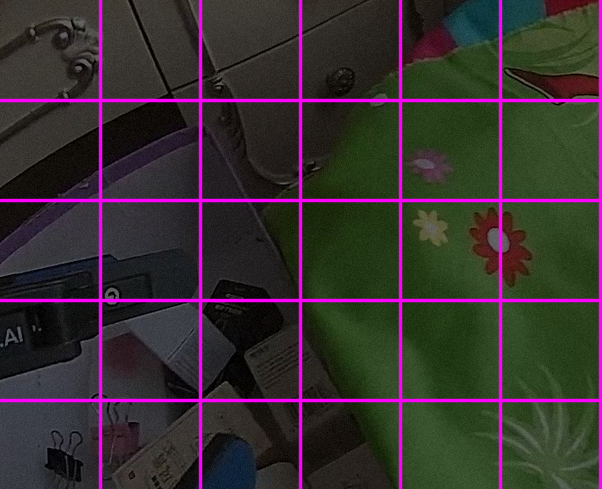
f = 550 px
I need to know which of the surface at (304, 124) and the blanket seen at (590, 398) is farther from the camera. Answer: The surface at (304, 124).
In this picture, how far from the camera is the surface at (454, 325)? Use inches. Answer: 8.2 inches.
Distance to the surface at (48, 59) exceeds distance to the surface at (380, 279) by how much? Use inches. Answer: 6.9 inches.
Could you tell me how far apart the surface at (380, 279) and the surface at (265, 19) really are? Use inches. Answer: 11.6 inches.
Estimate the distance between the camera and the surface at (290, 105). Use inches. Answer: 19.3 inches.
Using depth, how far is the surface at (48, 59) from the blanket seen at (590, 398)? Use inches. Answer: 17.5 inches.
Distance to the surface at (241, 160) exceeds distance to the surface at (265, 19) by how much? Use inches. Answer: 3.0 inches.
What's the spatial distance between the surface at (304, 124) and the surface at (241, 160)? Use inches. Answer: 2.6 inches.
